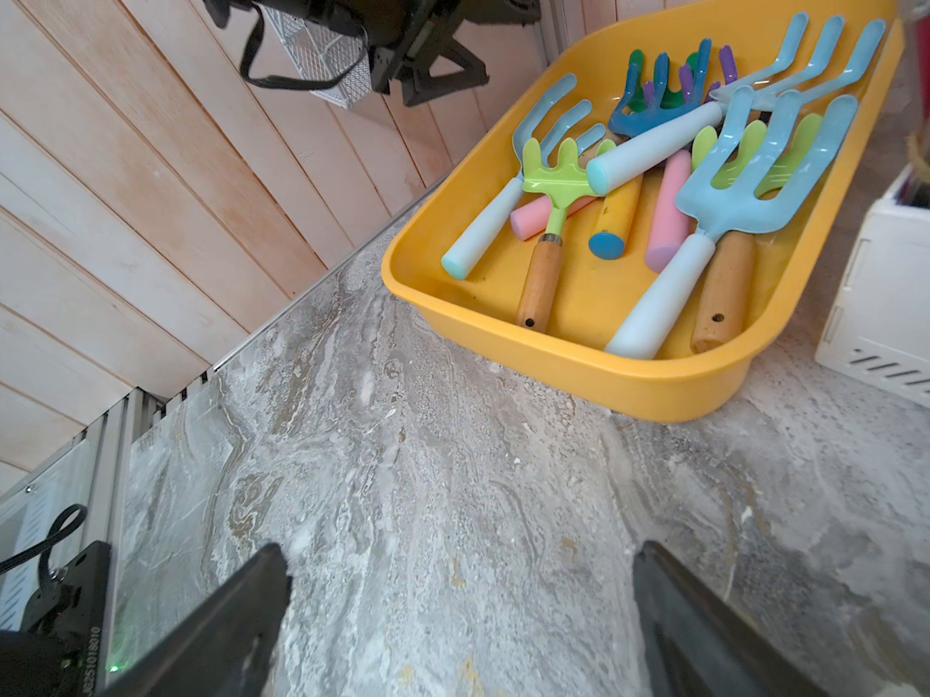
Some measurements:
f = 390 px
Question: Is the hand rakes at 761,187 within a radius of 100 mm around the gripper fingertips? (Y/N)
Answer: N.

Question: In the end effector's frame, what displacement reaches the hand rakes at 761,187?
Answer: Right by 182 mm / up by 61 mm / forward by 194 mm.

